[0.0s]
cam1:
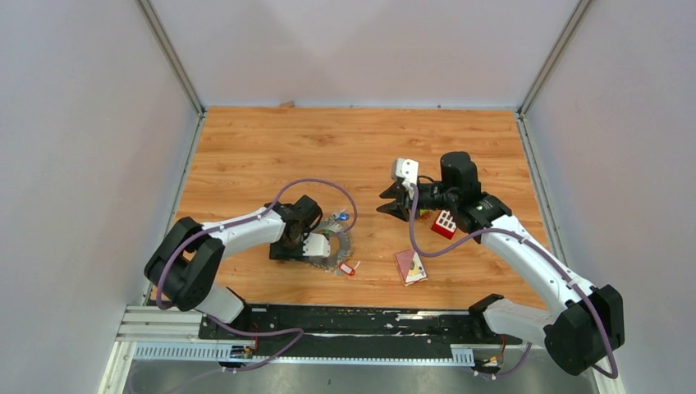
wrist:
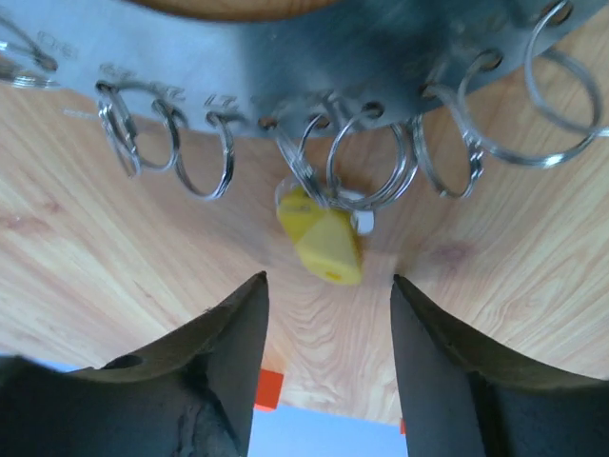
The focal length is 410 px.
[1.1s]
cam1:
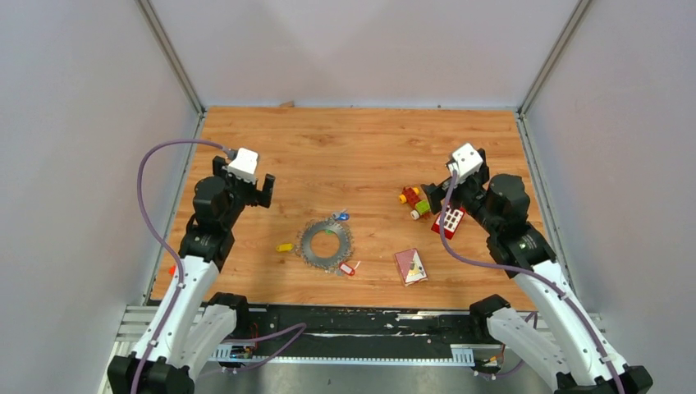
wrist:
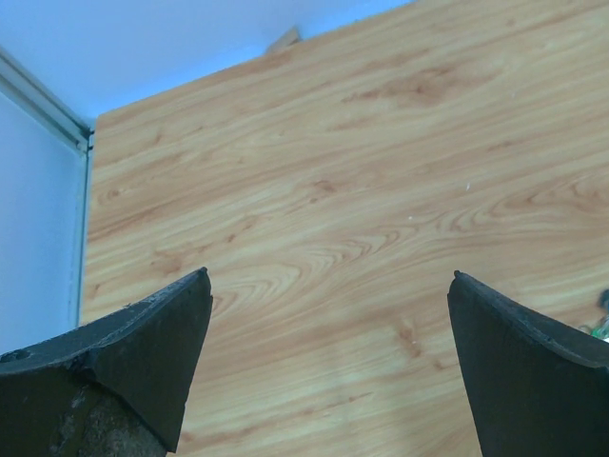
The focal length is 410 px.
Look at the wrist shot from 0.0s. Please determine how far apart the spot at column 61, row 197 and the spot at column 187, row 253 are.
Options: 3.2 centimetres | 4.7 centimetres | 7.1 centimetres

4.7 centimetres

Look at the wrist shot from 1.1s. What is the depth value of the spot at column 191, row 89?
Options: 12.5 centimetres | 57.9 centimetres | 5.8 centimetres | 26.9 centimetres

57.9 centimetres

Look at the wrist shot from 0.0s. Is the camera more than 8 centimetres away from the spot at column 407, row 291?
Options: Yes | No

Yes

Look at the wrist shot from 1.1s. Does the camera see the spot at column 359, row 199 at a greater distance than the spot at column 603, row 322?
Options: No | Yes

Yes

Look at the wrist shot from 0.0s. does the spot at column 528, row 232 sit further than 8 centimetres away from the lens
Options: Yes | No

Yes

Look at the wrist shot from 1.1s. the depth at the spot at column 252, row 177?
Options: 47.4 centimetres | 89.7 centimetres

47.4 centimetres

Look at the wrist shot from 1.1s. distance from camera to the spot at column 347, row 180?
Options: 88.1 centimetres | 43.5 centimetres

43.5 centimetres

